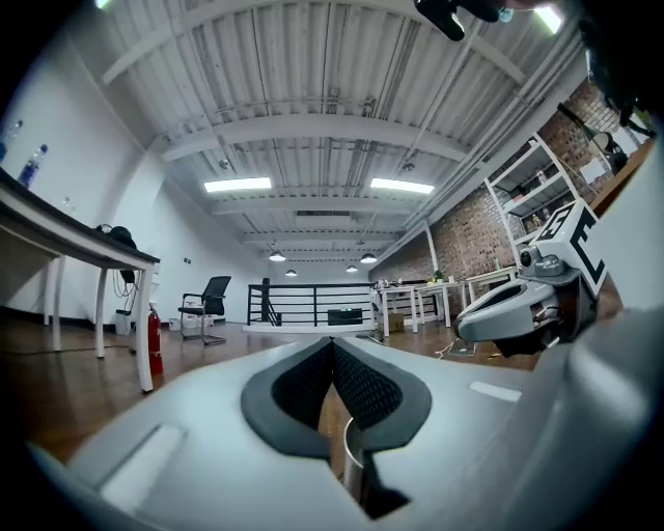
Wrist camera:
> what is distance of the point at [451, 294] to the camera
Along the camera's viewing axis, the point at [451, 294] is 2939 mm out.
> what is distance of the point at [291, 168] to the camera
Along the camera's viewing axis, the point at [291, 168] is 2656 mm out.
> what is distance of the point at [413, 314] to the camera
Along the camera's viewing axis, the point at [413, 314] is 2231 mm out.
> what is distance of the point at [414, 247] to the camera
Along the camera's viewing axis, the point at [414, 247] is 4411 mm out.
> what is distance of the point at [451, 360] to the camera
Along the camera's viewing axis, the point at [451, 360] is 934 mm out.
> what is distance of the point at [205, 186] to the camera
Along the camera's viewing axis, the point at [205, 186] is 2038 mm out.
